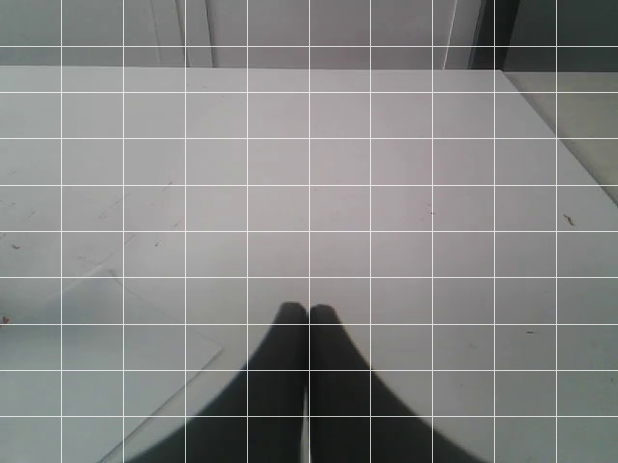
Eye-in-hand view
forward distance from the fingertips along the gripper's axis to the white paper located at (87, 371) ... 14.3cm
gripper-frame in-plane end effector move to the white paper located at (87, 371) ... left by 13.3cm; down by 12.3cm
